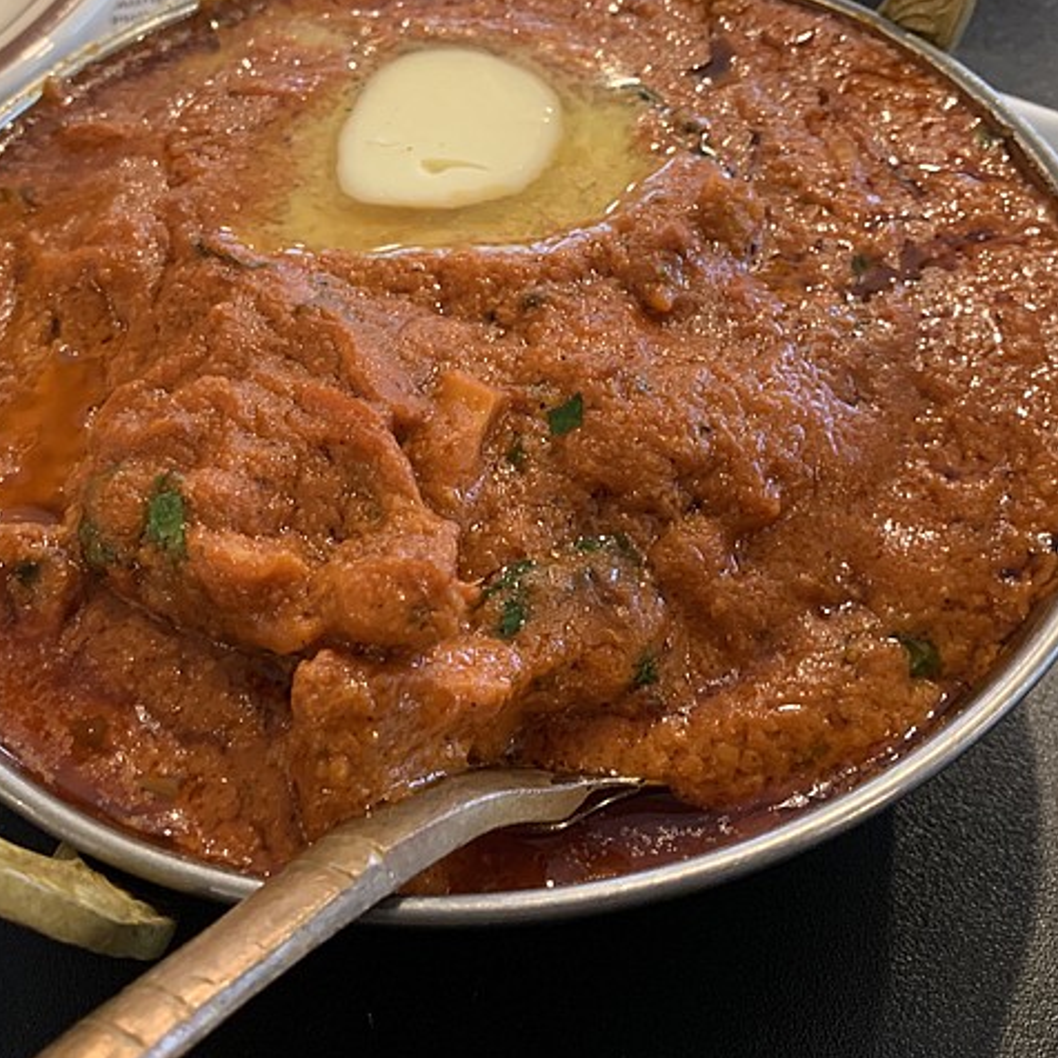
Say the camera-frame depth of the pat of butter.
about 29.8 cm
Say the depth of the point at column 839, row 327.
about 26.7 cm
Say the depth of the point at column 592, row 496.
about 25.0 cm
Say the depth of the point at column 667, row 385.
about 25.3 cm
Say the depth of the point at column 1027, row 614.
about 24.4 cm
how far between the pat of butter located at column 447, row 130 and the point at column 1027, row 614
about 11.1 cm
